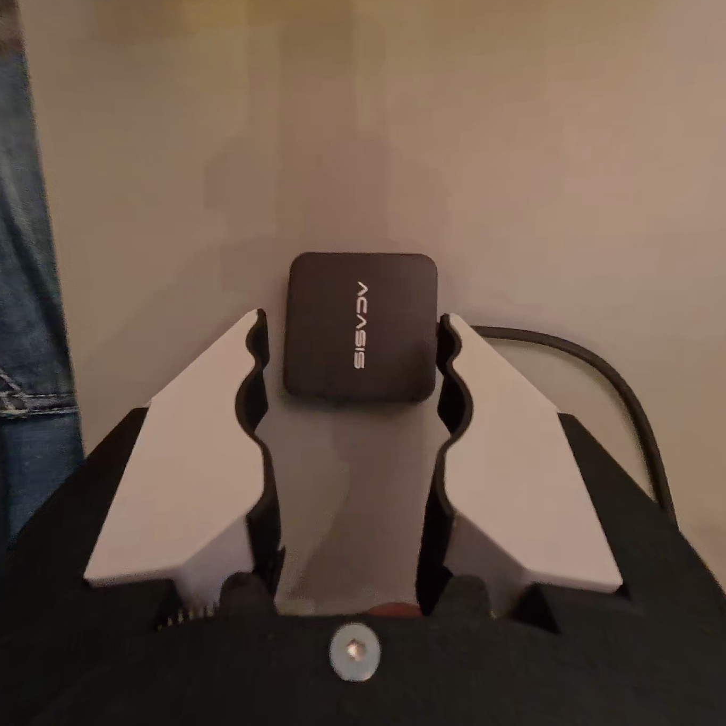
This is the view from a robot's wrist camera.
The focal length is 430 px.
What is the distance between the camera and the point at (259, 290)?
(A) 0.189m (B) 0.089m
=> A
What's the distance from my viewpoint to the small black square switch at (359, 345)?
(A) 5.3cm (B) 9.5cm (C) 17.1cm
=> C
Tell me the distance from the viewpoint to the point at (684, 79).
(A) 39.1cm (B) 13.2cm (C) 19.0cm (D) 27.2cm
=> C
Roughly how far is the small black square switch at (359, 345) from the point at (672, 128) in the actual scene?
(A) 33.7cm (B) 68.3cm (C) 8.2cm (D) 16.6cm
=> D
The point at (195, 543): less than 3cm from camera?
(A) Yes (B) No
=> B
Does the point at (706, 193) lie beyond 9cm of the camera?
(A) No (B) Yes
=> B
